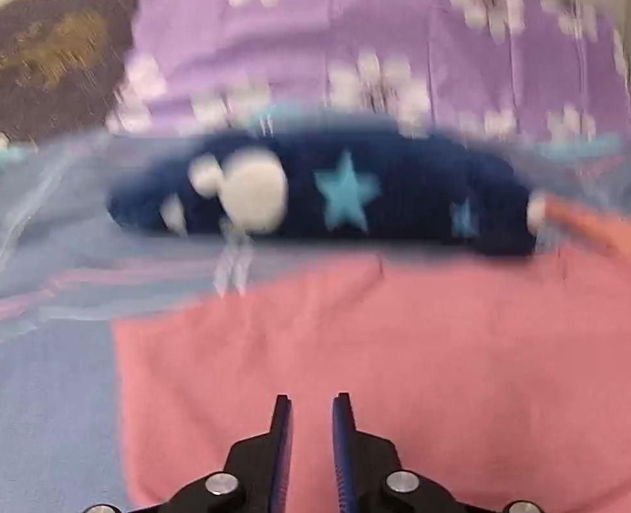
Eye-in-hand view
Could you estimate how far the spot at <105, 226> is from the camera?
Answer: In this image, the depth of the spot at <105, 226> is roughly 376mm.
Determine the distance from the spot at <451, 102> to the spot at <417, 57>.
Answer: The straight-line distance between the spot at <451, 102> and the spot at <417, 57> is 139mm.
Please tell me the depth of the spot at <417, 57> as seen from the camera.
Answer: The spot at <417, 57> is at a depth of 859mm.
If I drew a straight line from the spot at <427, 422> to the spot at <105, 226>, how long would it be?
Answer: The spot at <427, 422> and the spot at <105, 226> are 361mm apart.
Compared to the spot at <80, 452>, how much farther from the lens is the spot at <451, 102>?
Answer: Depth-wise, the spot at <451, 102> exceeds the spot at <80, 452> by 714mm.
Tell me the distance from the viewpoint to the spot at <131, 193>.
Answer: The range from the camera to the spot at <131, 193> is 351mm.
I need to know which is nearer the camera, the spot at <427, 422> or the spot at <124, 258>.
Answer: Between the spot at <427, 422> and the spot at <124, 258>, the one that comes first in depth is the spot at <427, 422>.
Please compute the straight-line distance between the spot at <124, 258> and the spot at <131, 193>.
Answer: The direct distance between the spot at <124, 258> and the spot at <131, 193> works out to 75mm.
